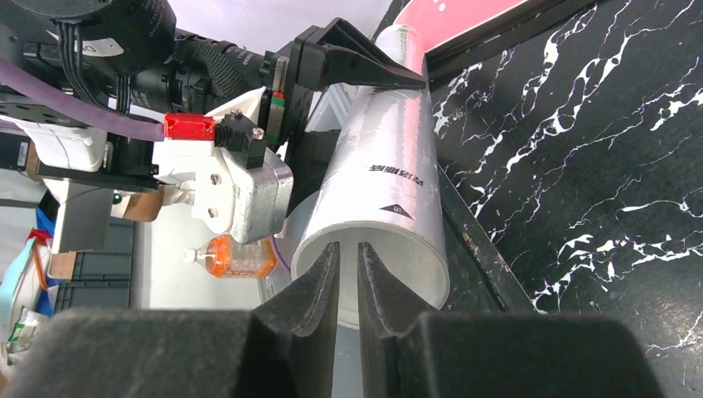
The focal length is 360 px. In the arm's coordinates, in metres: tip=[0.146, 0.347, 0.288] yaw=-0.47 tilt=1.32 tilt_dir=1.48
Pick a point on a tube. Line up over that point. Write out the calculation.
Tube: at (376, 205)
Going straight down, the gripper lands at: (400, 255)
Error right in the image ≈ 0.015 m (measured in the arm's xy plane; from this camera angle, the point appears left of the landing spot)
Error up in the image ≈ 0.017 m
Image right, in the arm's axes = (cos(yaw), sin(yaw)) = (cos(-0.47), sin(-0.47)) = (0.892, -0.453)
Image up, in the arm's axes = (-sin(yaw), cos(yaw)) = (0.453, 0.892)
Move = error right × image right + error up × image up = 0.015 × (0.892, -0.453) + 0.017 × (0.453, 0.892) = (0.021, 0.008) m
New position = tip + move = (0.146, 0.347) + (0.021, 0.008) = (0.167, 0.355) m
Length of the move = √(0.021² + 0.008²) = 0.022 m
Lined up before the move (within 0.02 m)? 0.022 ≥ 0.02, so no
